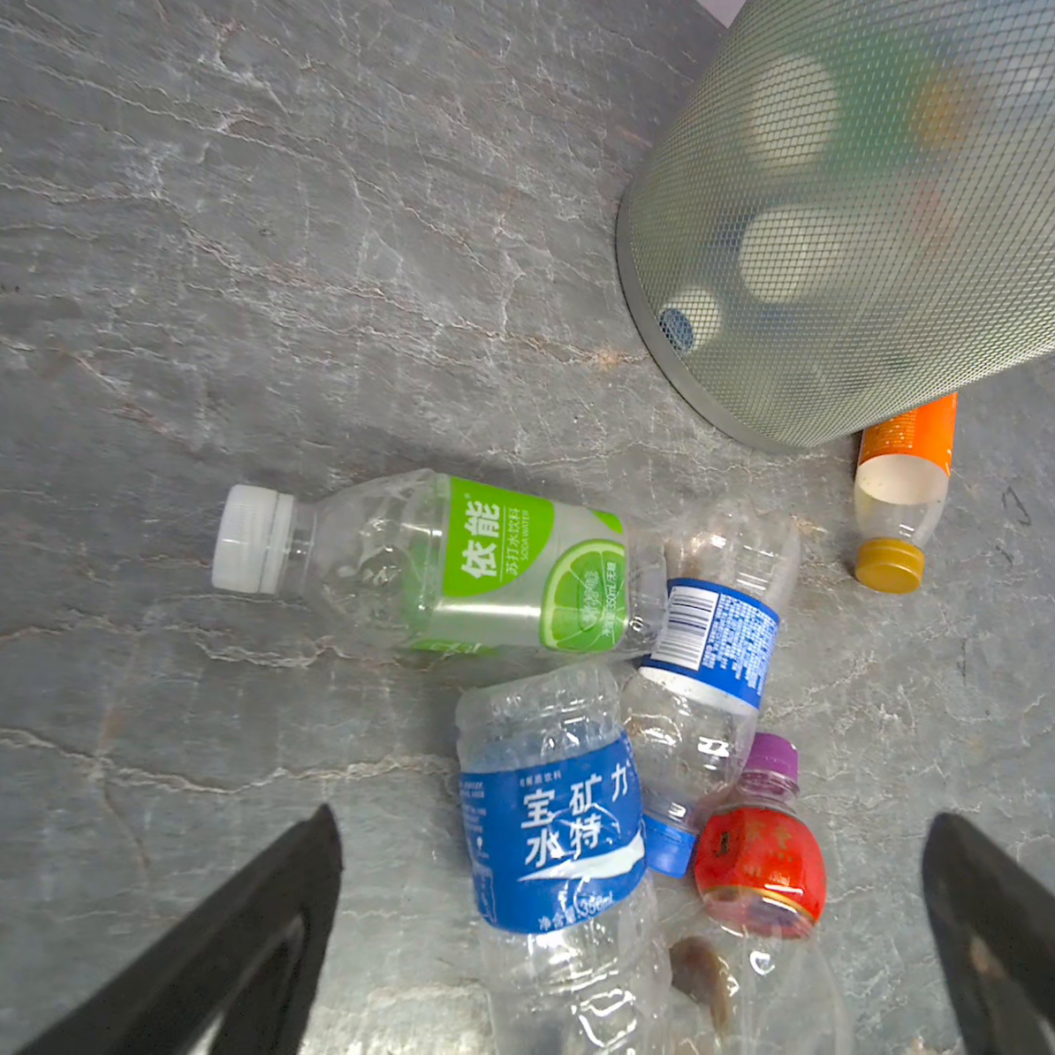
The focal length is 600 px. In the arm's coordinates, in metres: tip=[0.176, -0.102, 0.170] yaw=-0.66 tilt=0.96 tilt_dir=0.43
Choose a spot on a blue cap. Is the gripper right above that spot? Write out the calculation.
Blue cap: pixel (671, 843)
Going straight down, the gripper lands at: (367, 796)
Offset right in the image ≈ 0.117 m
Offset up in the image ≈ -0.020 m
Image right, in the arm's axes = (cos(yaw), sin(yaw)) = (cos(-0.66), sin(-0.66)) = (0.790, -0.613)
Image up, in the arm's axes = (-sin(yaw), cos(yaw)) = (0.613, 0.790)
Move = offset right × image right + offset up × image up = 0.117 × (0.790, -0.613) + (-0.020) × (0.613, 0.790) = (0.080, -0.088) m
Target = tip + move = (0.176, -0.102) + (0.080, -0.088) = (0.256, -0.190) m
Length of the move = √(0.080² + (-0.088)²) = 0.119 m
Lined up (within 0.02 m)? 0.119 ≥ 0.02, so no
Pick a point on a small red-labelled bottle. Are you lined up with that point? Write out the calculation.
Small red-labelled bottle: pixel (760, 872)
Going straight down, the gripper lands at: (367, 796)
Offset right in the image ≈ 0.152 m
Offset up in the image ≈ -0.031 m
Image right, in the arm's axes = (cos(yaw), sin(yaw)) = (cos(-0.66), sin(-0.66)) = (0.790, -0.613)
Image up, in the arm's axes = (-sin(yaw), cos(yaw)) = (0.613, 0.790)
Move = offset right × image right + offset up × image up = 0.152 × (0.790, -0.613) + (-0.031) × (0.613, 0.790) = (0.101, -0.118) m
Target = tip + move = (0.176, -0.102) + (0.101, -0.118) = (0.277, -0.220) m
Length of the move = √(0.101² + (-0.118)²) = 0.155 m
Lined up (within 0.02 m)? 0.155 ≥ 0.02, so no
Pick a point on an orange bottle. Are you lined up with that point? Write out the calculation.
Orange bottle: pixel (901, 482)
Going straight down, the gripper lands at: (367, 796)
Offset right in the image ≈ 0.306 m
Offset up in the image ≈ 0.170 m
Image right, in the arm's axes = (cos(yaw), sin(yaw)) = (cos(-0.66), sin(-0.66)) = (0.790, -0.613)
Image up, in the arm's axes = (-sin(yaw), cos(yaw)) = (0.613, 0.790)
Move = offset right × image right + offset up × image up = 0.306 × (0.790, -0.613) + 0.170 × (0.613, 0.790) = (0.346, -0.053) m
Target = tip + move = (0.176, -0.102) + (0.346, -0.053) = (0.522, -0.155) m
Length of the move = √(0.346² + (-0.053)²) = 0.350 m
Lined up (within 0.02 m)? 0.350 ≥ 0.02, so no
